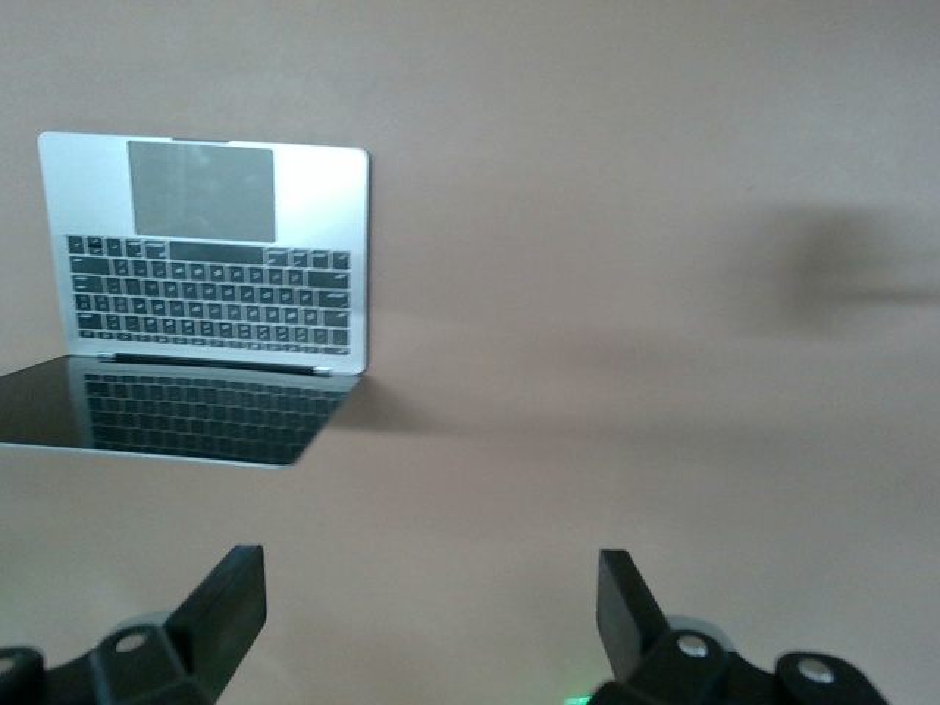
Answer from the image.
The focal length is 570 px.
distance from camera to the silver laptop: 0.55 m
